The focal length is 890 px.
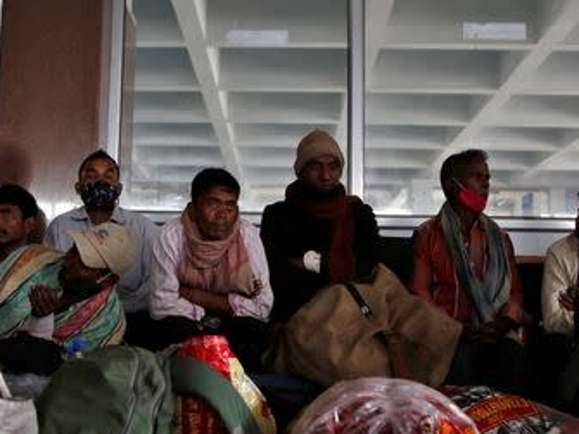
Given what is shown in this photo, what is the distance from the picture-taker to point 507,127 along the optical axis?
9604 millimetres

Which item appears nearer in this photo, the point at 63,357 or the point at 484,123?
the point at 63,357

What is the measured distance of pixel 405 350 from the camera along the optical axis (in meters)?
3.16

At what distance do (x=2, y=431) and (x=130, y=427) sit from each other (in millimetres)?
329

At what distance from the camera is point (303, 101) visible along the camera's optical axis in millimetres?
8402

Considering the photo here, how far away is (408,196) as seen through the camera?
16.9ft

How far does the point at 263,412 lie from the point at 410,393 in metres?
0.41

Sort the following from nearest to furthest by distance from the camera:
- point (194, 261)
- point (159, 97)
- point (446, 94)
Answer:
point (194, 261)
point (159, 97)
point (446, 94)

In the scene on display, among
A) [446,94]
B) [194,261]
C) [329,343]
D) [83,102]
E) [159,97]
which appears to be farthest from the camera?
[446,94]

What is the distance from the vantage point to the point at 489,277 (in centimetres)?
393

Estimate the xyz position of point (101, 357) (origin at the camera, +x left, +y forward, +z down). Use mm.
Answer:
(459, 2128, 341)

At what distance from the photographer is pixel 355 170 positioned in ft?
15.8

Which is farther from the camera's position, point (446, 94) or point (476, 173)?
point (446, 94)

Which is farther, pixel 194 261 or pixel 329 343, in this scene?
pixel 194 261

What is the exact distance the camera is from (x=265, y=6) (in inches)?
307

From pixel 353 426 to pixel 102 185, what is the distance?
6.94 feet

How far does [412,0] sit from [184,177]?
12.8 ft

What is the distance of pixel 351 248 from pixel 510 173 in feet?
5.86

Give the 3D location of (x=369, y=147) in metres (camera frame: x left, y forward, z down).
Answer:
(-0.43, 4.95, -0.37)

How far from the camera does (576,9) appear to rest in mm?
5594

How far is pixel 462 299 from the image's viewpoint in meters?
3.87

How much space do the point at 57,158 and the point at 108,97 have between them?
460 millimetres

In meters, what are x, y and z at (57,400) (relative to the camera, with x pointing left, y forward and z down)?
(0.55, 2.06, 0.44)
